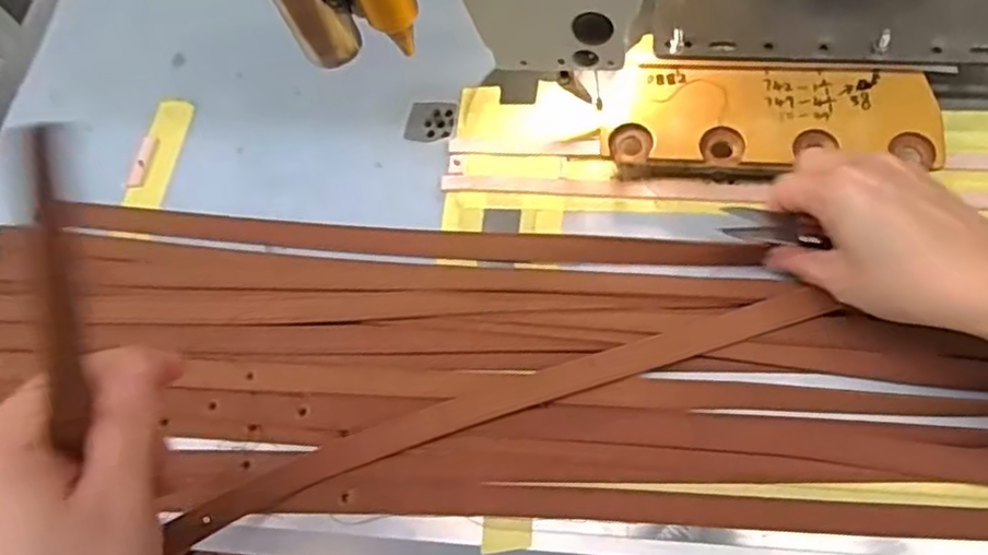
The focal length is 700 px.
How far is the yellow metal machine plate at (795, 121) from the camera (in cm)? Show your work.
Edge pixels: (601, 136), (945, 149)
Physical span ≈ 19.0 cm
Apparent span = √((945 − 601)² + (149 − 136)²) = 344 px
Depth = focal length × physical span / apparent span = 700 × 19.0 / 344 = 38.7 cm
